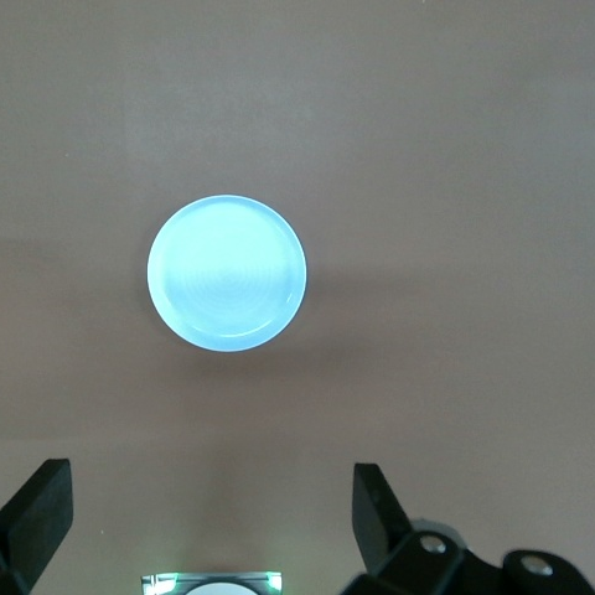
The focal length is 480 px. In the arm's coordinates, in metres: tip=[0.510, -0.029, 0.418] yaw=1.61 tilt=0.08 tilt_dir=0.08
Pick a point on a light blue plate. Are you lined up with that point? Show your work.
Light blue plate: pixel (228, 274)
Spot straight below the gripper: (234, 280)
Error right in the image ≈ -0.007 m
Error up in the image ≈ 0.007 m
Image right, in the arm's axes = (cos(yaw), sin(yaw)) = (cos(1.61), sin(1.61)) = (-0.039, 0.999)
Image up, in the arm's axes = (-sin(yaw), cos(yaw)) = (-0.999, -0.039)
Move = error right * image right + error up * image up = -0.007 * (-0.039, 0.999) + 0.007 * (-0.999, -0.039) = (-0.007, -0.007) m
New position = tip + move = (0.510, -0.029) + (-0.007, -0.007) = (0.503, -0.036) m
Length of the move = sqrt((-0.007)^2 + (-0.007)^2) = 0.010 m
Lined up (within 0.02 m)? 0.010 < 0.02, so yes
